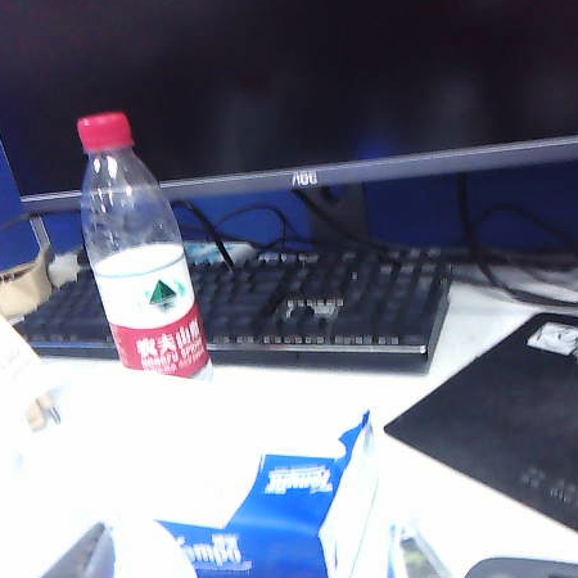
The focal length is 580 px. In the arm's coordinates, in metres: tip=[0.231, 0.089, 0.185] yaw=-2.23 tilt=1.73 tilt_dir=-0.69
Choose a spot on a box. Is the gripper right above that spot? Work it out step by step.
Box: pixel (285, 509)
Spot straight below the gripper: below the picture
Offset right in the picture ≈ -0.022 m
Offset up in the picture ≈ 0.136 m
Picture right, in the arm's axes = (cos(yaw), sin(yaw)) = (cos(-2.23), sin(-2.23)) = (-0.612, -0.790)
Picture up, in the arm's axes = (-sin(yaw), cos(yaw)) = (0.790, -0.612)
Move = offset right × picture right + offset up × picture up = -0.022 × (-0.612, -0.790) + 0.136 × (0.790, -0.612) = (0.121, -0.066) m
Target = tip + move = (0.231, 0.089) + (0.121, -0.066) = (0.352, 0.023) m
Distance to move = √(0.121² + (-0.066)²) = 0.138 m
Lined up (within 0.02 m)? 0.138 ≥ 0.02, so no
